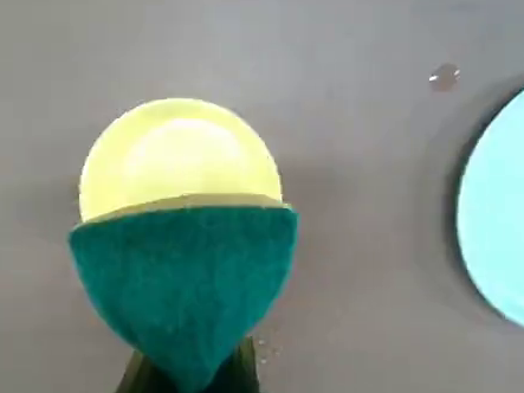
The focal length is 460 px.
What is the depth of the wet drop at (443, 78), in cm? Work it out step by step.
True size ≈ 2.1 cm
Edges: (432, 89), (456, 66)
Size in pixels = √((456 − 432)² + (89 − 66)²) = 33 px
Distance from the camera = focal length × true size / size in pixels = 460 × 2.1 / 33 = 29.3 cm
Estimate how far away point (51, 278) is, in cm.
32.7
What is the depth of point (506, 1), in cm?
28.5
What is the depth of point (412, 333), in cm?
33.1
